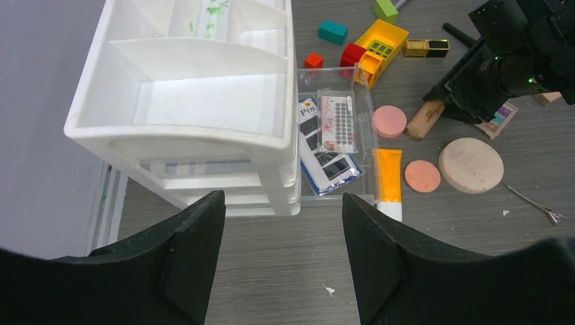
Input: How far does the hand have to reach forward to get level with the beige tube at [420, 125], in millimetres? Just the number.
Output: 257
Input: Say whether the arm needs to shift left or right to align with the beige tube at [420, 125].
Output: right
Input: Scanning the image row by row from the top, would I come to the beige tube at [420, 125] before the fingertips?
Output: yes
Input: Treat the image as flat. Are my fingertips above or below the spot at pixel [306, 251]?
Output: above
